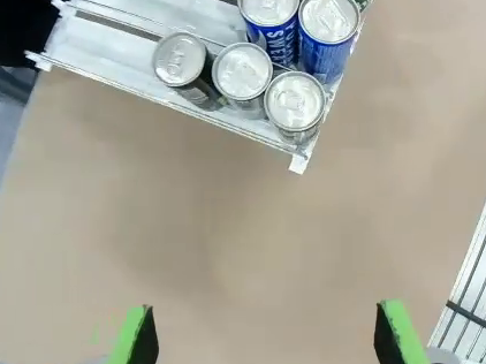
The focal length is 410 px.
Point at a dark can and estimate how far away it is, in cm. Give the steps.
Position in the image: (181, 60)
Edge pixels: (160, 80), (211, 67)
Size in the image = √((211 - 160)² + (80 - 67)²) = 53 px
Real size ≈ 4.8 cm
Distance from the camera = focal length · real size / size in the image = 410 · 4.8 / 53 = 37.1 cm
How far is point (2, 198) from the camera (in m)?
0.49
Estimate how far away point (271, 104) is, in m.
0.35
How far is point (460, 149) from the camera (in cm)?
45.7
